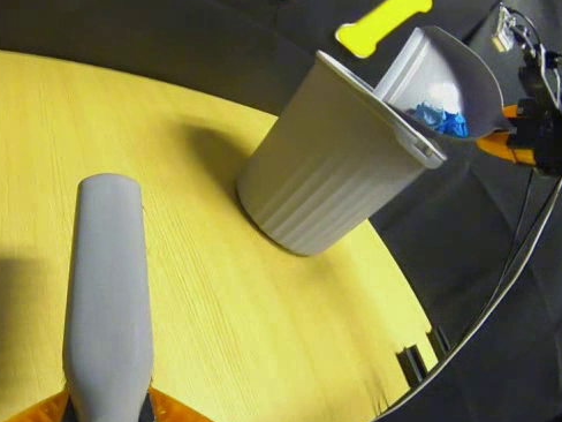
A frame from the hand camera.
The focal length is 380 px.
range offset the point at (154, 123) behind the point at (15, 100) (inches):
6.6
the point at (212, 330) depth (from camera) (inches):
13.0
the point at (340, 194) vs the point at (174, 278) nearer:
point at (174, 278)
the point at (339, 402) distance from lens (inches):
15.0
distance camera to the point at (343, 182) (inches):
16.4
